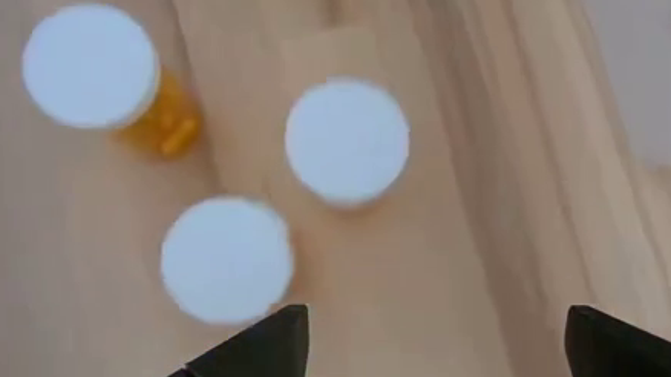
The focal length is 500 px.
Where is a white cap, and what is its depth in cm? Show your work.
Location: (91, 68)
Edges: (23, 65), (158, 65)
Span in the image = 158 - 23 = 135 px
Actual span ≈ 4.5 cm
Depth = focal length * actual span / span in the image = 500 * 4.5 / 135 = 16.7 cm
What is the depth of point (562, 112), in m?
0.256
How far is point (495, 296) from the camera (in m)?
0.247
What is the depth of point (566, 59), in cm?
25.8
